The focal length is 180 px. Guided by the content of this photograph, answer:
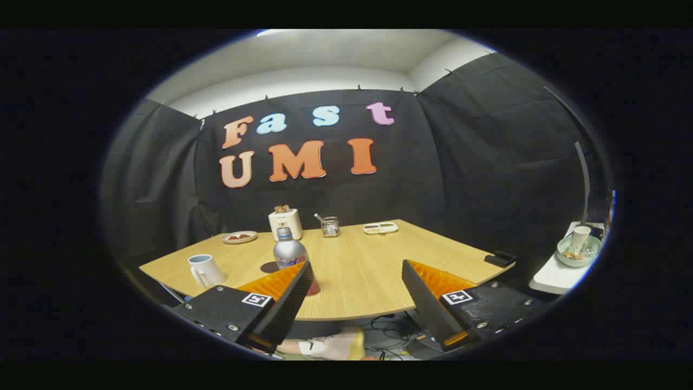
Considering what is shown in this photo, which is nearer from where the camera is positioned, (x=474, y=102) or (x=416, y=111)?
(x=474, y=102)

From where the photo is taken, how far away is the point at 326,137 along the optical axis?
3.307 feet

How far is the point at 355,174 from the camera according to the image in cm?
103.6

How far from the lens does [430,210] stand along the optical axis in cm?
108.5

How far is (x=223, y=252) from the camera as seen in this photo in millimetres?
571

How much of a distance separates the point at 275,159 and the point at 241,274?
80.5 centimetres

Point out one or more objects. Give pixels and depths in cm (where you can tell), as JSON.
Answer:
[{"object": "dark round coaster", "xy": [268, 267], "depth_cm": 47.1}, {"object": "white toaster", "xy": [285, 222], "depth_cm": 72.1}, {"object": "white cup", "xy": [204, 269]}, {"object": "glass jar", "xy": [330, 226]}, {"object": "bowl", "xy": [578, 252]}, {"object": "small plate", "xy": [239, 236], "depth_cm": 78.8}]

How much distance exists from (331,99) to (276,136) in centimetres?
46.0

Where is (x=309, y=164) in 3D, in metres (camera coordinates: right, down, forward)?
(-0.248, -0.252, 1.002)

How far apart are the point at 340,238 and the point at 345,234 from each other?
0.074 metres

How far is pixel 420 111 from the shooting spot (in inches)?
41.58

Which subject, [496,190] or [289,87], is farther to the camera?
[289,87]

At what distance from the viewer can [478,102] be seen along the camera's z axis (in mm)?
624

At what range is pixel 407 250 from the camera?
54.1 cm

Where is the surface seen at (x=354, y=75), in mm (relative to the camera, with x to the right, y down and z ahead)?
(26, -1194, 1089)

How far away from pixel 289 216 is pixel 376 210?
1.739 feet

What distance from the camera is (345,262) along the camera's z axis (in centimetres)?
50.4

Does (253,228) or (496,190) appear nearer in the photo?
(496,190)
